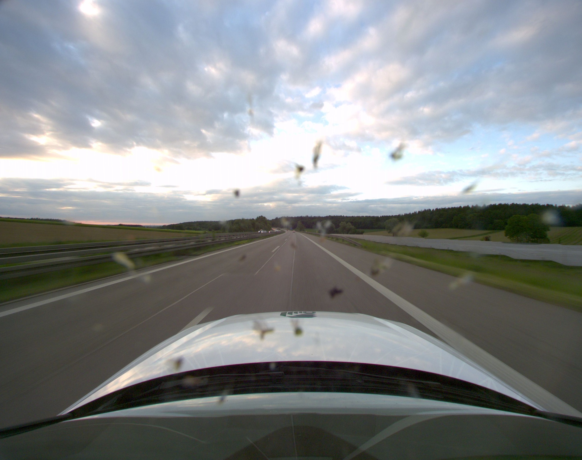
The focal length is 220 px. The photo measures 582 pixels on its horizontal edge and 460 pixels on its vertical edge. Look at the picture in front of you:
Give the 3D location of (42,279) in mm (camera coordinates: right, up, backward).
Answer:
(-7741, -1541, -6671)

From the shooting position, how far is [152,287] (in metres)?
5.95

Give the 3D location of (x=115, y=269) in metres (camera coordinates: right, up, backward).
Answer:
(-7.06, -1.59, -8.58)

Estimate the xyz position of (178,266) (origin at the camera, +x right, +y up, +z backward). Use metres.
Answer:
(-5.21, -1.64, -9.71)

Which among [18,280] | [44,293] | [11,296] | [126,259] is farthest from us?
[126,259]

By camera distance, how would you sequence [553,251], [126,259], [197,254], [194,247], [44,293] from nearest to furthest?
[44,293], [126,259], [197,254], [194,247], [553,251]

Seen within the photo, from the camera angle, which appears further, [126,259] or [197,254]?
[197,254]

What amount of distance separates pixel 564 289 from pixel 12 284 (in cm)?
1492

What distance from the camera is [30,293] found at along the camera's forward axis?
5.51 m

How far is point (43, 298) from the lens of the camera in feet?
17.1

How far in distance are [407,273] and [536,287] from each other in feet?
9.51

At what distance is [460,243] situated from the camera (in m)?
72.4

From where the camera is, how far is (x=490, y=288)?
5.36 m

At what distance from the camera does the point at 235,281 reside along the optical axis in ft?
21.5

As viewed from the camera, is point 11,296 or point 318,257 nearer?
point 11,296

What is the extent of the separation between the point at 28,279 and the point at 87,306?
3938 mm

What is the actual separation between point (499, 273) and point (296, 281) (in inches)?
285

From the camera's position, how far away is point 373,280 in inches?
251

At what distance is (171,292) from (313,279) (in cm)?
384

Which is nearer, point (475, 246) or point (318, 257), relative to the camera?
point (318, 257)

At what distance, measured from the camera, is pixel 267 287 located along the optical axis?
230 inches

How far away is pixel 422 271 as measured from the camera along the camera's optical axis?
757cm

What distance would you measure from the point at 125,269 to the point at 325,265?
26.4 feet
